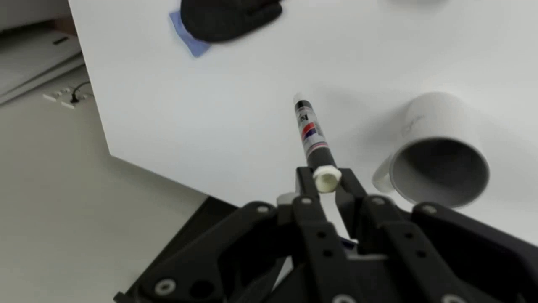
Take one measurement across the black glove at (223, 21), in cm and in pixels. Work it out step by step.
Actual span ~ 12.7 cm
Edges: (182, 21), (272, 21)
Apparent span = 272 - 182 = 90 px
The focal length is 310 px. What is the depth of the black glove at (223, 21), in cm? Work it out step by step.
Depth = focal length * actual span / apparent span = 310 * 12.7 / 90 = 43.7 cm
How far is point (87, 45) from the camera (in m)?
0.567
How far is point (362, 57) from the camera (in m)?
0.390
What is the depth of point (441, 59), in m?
0.358
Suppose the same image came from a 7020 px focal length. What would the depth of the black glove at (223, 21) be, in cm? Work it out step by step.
Depth = focal length * actual span / apparent span = 7020 * 12.7 / 90 = 990.6 cm
